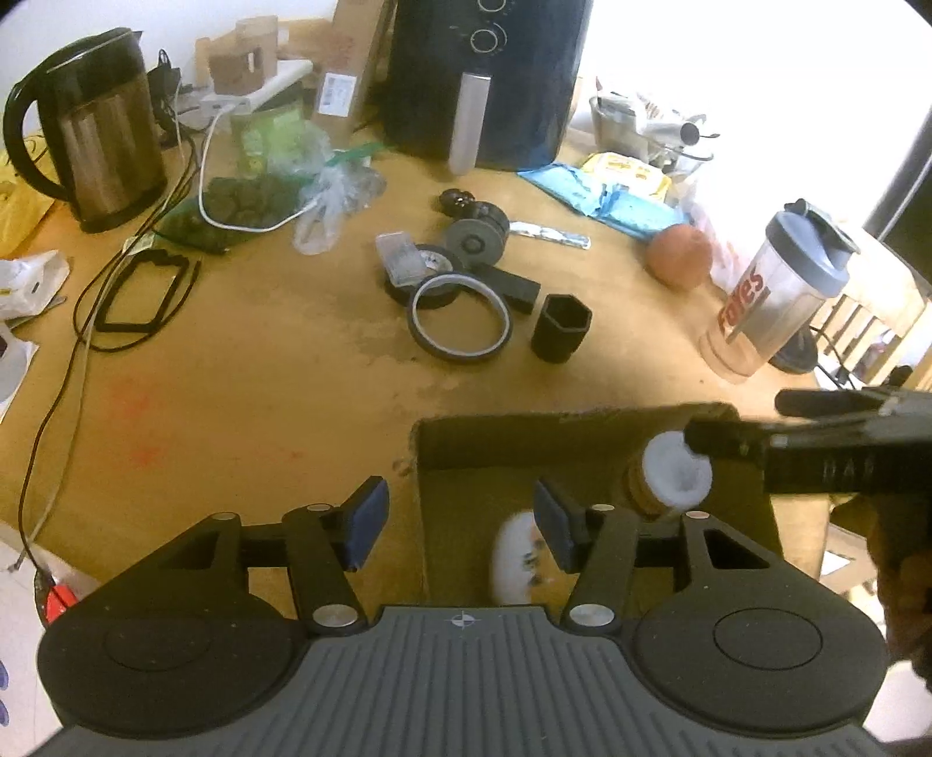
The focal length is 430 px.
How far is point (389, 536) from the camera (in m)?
0.270
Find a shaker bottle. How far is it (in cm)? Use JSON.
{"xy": [775, 297], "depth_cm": 30.0}
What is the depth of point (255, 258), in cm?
39.0
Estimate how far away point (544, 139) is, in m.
0.517
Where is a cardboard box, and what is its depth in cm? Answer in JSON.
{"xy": [583, 443], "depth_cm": 28.7}
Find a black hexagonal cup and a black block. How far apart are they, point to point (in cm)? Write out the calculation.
Black hexagonal cup: at (561, 328), depth ≈ 32.9 cm
Black block: at (513, 286), depth ≈ 39.2 cm
Gap in the image plane ≈ 5.6 cm
Depth gap = 39.2 - 32.9 = 6.3 cm
Total distance = sqrt(gap in the image plane^2 + depth gap^2) = sqrt(5.6^2 + 6.3^2) = 8.4 cm
